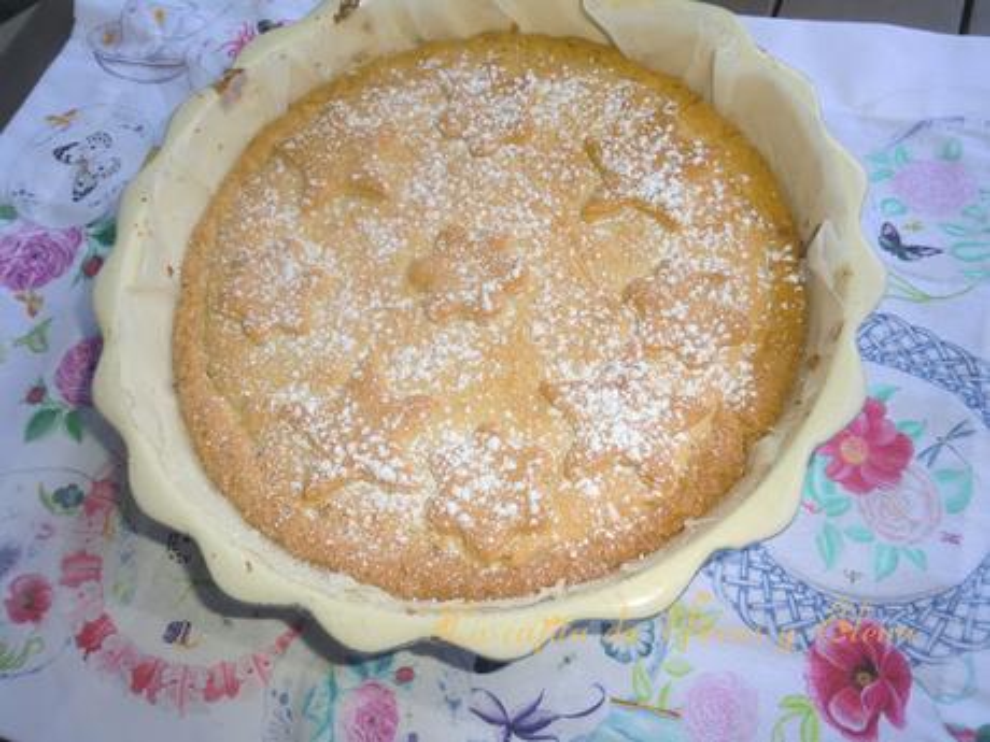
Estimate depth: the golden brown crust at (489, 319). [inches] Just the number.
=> 21
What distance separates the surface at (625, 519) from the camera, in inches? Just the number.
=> 20
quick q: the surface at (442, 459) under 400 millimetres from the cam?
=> no
